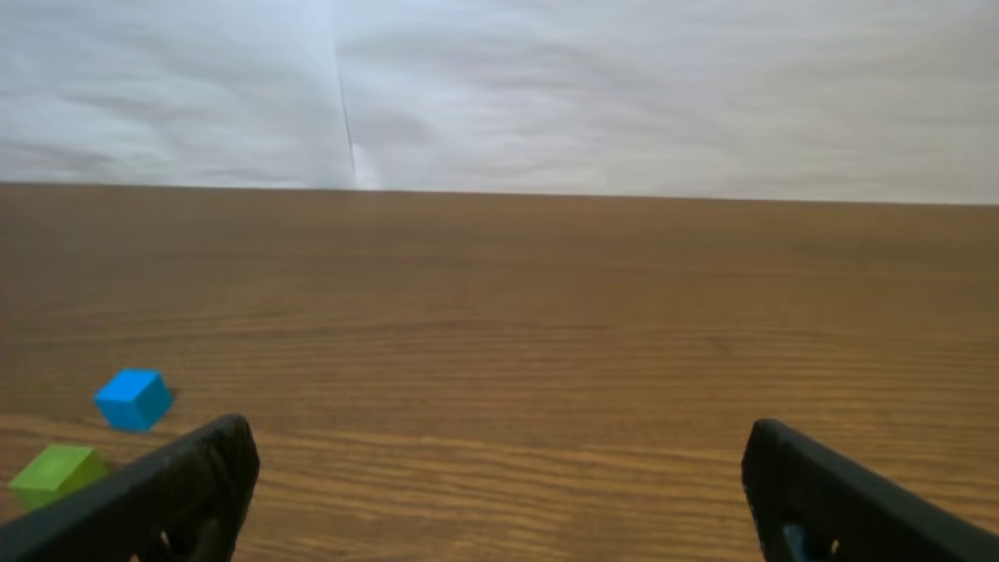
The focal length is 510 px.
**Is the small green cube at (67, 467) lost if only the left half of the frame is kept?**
no

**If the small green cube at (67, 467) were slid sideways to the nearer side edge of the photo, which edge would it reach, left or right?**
left

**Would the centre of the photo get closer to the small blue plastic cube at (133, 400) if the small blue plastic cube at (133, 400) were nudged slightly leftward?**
no

